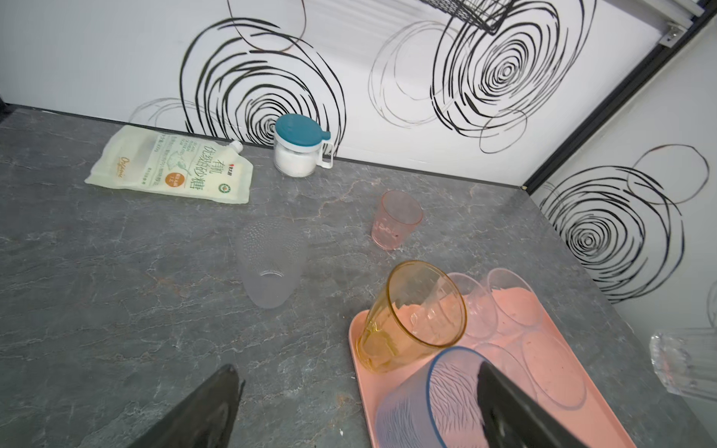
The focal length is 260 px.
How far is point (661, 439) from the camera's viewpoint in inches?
15.35

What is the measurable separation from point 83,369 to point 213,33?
1.531ft

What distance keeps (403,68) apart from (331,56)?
0.144 metres

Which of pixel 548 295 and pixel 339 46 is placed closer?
pixel 339 46

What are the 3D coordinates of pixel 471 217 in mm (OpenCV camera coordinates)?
(267, -14, 602)

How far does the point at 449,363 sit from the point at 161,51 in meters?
0.600

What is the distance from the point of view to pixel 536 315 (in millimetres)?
463

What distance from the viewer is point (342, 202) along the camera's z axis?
0.499m

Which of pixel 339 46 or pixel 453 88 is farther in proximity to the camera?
pixel 453 88

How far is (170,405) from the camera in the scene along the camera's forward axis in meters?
0.249

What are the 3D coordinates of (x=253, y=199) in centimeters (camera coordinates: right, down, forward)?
(-17.9, -3.7, 43.8)

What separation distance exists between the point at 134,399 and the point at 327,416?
19.1cm

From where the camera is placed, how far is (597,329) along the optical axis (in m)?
0.497

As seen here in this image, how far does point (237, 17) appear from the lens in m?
0.423

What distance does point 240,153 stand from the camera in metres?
0.496

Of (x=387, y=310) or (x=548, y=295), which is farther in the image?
(x=548, y=295)

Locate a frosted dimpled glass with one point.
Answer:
(271, 266)

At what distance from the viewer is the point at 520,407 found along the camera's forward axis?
6.9cm
